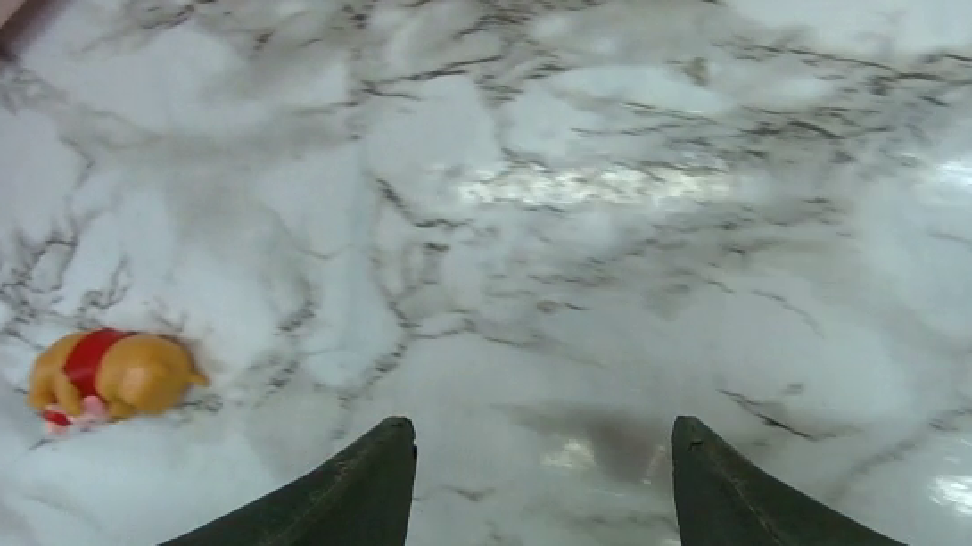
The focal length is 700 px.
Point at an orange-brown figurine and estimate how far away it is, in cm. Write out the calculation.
Location: (98, 375)
Edges: (30, 389), (192, 360)
Apparent size = sqrt((192 - 30)^2 + (389 - 360)^2) = 165 px
Physical size ≈ 5.0 cm
Distance from the camera = focal length * physical size / apparent size = 700 * 5.0 / 165 = 21.2 cm
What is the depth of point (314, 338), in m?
0.216
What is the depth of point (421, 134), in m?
0.196
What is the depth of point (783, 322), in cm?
17.0
